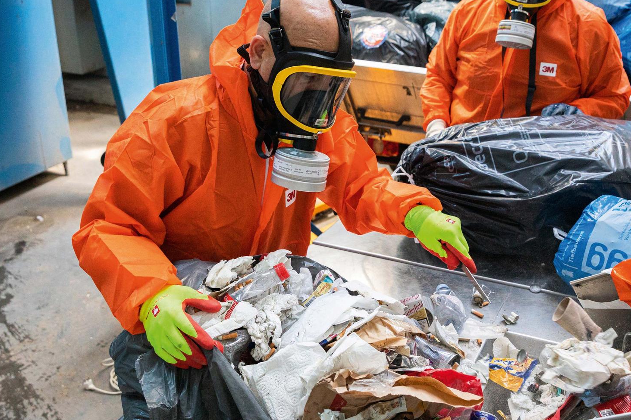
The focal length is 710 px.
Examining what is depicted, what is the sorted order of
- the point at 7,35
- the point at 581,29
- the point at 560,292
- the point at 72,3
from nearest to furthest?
the point at 560,292
the point at 581,29
the point at 7,35
the point at 72,3

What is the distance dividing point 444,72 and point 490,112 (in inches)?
10.7

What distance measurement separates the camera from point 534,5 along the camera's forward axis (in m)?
2.47

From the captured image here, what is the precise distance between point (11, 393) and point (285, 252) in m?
1.83

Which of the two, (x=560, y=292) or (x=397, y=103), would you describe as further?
(x=397, y=103)

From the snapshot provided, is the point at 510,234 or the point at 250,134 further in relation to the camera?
the point at 510,234

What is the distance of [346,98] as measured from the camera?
12.3ft

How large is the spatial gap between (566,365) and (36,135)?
3.96 metres

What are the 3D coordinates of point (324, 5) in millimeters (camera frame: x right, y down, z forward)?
(19, -418, 1460)

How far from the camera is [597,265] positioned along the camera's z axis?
1856 millimetres

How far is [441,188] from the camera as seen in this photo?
7.20 ft

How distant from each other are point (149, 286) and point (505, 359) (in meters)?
0.87

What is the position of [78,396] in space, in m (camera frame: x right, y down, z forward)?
(-0.94, 0.74, 2.87)

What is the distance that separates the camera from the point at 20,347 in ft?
10.4

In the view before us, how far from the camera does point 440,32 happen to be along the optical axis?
151 inches

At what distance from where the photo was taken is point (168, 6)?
11.7ft

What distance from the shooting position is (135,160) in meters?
1.49

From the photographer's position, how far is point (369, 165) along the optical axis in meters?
1.91

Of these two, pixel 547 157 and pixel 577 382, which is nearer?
pixel 577 382

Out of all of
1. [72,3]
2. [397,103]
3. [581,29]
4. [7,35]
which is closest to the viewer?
[581,29]

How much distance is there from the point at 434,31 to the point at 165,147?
2672 millimetres

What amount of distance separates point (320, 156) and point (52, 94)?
3587 millimetres

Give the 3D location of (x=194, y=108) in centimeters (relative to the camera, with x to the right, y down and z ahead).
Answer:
(-26, -22, 156)
